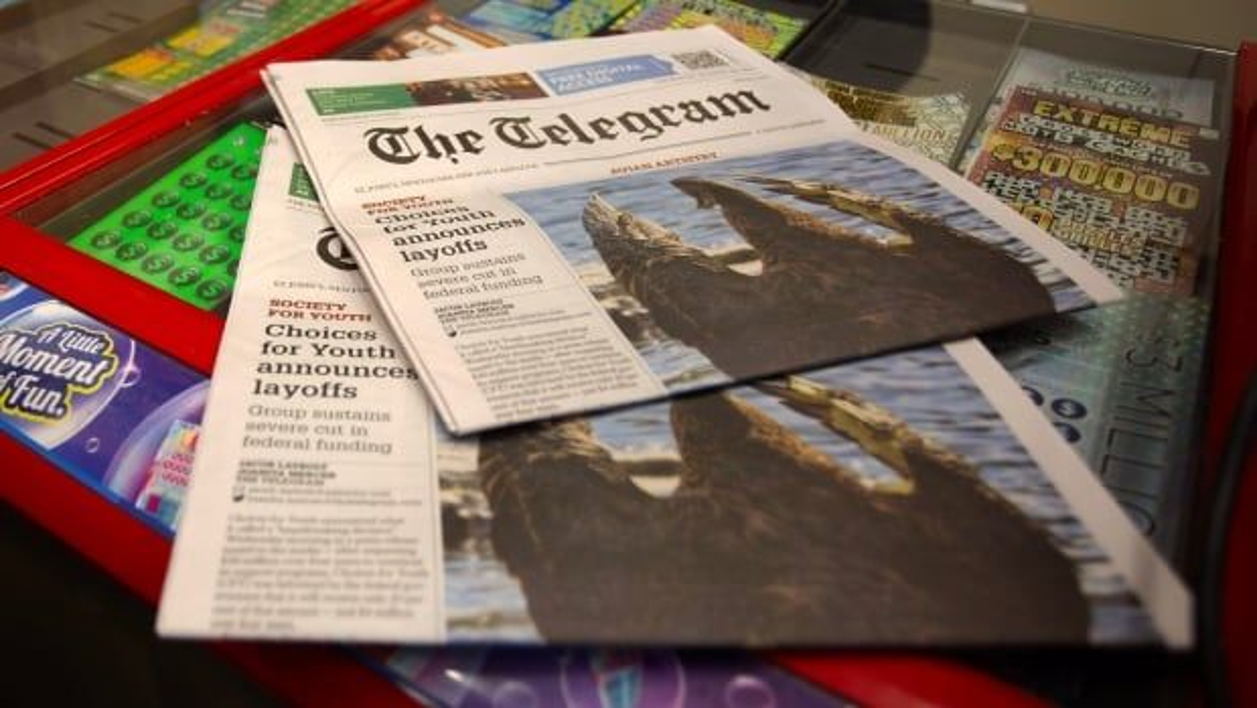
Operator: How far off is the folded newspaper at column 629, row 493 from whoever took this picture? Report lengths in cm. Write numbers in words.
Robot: Thirty-eight centimetres.
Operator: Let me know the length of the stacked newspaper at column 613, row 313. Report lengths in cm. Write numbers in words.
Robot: Thirty centimetres.
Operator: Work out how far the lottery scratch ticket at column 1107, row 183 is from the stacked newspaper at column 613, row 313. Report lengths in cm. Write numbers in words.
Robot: Twenty-two centimetres.
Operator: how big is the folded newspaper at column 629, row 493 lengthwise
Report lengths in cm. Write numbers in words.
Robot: Twenty-seven centimetres.
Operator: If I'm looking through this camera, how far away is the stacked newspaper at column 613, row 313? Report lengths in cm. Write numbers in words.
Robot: Forty-three centimetres.
